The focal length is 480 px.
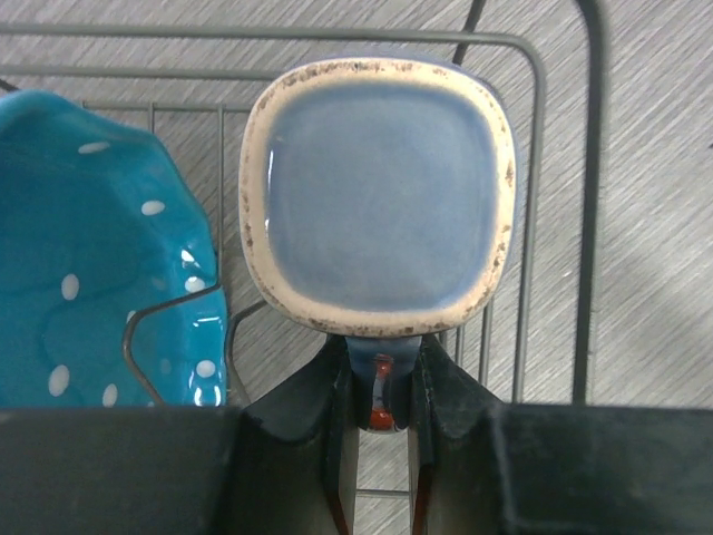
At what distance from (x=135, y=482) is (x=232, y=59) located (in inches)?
9.02

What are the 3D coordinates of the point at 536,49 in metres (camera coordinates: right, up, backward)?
(0.082, 0.099, -0.213)

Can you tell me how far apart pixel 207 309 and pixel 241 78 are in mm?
107

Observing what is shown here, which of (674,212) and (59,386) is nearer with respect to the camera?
(59,386)

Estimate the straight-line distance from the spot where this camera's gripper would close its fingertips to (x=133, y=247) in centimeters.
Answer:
9.4

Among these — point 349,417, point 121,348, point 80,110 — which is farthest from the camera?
point 121,348

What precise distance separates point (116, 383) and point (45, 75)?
0.162 m

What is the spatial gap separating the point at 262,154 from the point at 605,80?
0.199m

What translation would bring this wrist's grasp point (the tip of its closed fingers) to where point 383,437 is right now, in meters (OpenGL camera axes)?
(0.007, -0.065, -0.088)

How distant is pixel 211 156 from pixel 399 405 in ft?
0.553

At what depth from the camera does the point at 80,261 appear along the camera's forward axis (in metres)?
0.148

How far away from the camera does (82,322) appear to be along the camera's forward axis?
0.149m

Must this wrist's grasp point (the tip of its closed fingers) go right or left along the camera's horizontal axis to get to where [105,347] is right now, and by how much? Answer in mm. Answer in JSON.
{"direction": "left", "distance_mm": 88}

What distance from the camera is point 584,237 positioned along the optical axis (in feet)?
0.720

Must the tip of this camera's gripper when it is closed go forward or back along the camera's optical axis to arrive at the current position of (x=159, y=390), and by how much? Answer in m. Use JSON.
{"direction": "forward", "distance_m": 0.051}

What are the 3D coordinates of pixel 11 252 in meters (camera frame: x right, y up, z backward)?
(-0.082, 0.004, -0.120)

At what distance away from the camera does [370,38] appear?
22.0 centimetres

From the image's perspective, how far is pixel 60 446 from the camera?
0.034m

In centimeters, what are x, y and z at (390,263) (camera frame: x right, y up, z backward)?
(0.5, 0.1, -7.6)

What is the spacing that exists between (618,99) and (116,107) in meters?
0.234

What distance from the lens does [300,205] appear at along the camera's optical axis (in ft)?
0.248

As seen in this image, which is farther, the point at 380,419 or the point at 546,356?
the point at 546,356

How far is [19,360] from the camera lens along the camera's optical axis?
0.410 feet

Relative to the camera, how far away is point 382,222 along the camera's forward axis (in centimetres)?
7.5

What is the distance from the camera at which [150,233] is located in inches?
7.28

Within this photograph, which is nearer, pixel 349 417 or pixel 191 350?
pixel 349 417

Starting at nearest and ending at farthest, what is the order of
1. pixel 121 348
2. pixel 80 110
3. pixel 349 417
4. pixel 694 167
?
1. pixel 349 417
2. pixel 80 110
3. pixel 121 348
4. pixel 694 167
